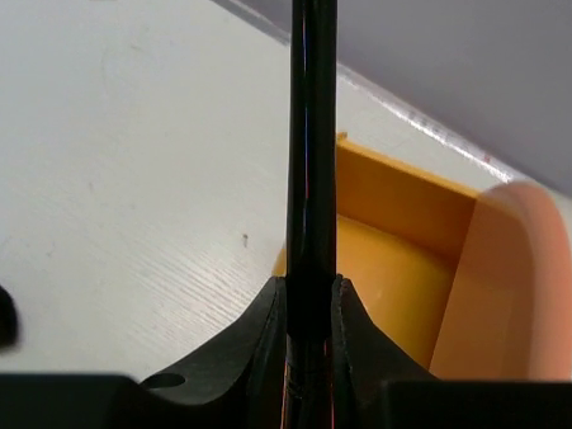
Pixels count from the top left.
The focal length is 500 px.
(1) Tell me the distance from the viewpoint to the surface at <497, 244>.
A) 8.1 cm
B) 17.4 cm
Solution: B
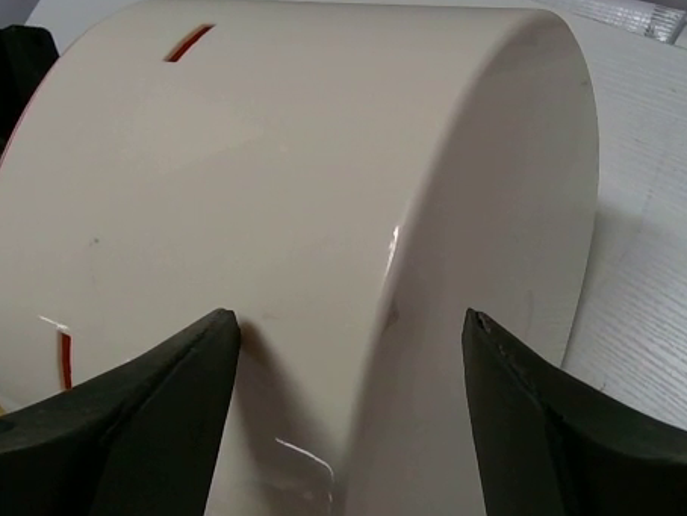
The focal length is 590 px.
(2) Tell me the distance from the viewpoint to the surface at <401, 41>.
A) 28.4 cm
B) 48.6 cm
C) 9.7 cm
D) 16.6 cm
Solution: D
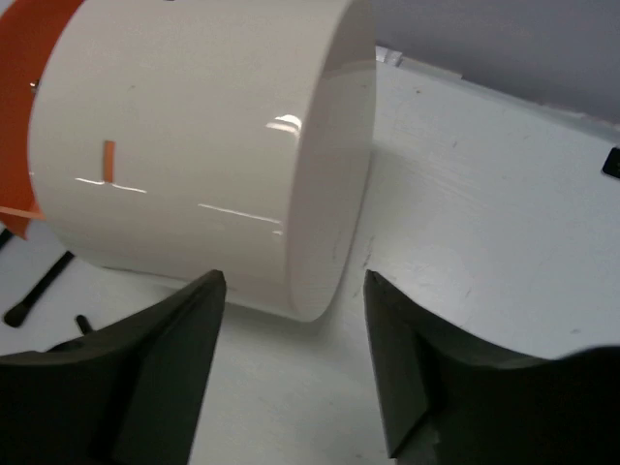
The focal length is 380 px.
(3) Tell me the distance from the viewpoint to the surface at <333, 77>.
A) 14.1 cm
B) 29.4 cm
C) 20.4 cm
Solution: C
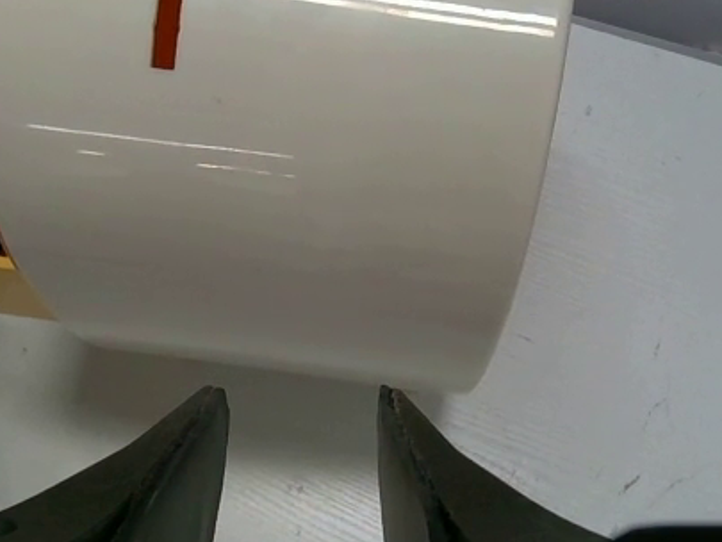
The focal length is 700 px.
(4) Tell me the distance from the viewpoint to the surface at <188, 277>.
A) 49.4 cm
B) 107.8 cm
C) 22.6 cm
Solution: C
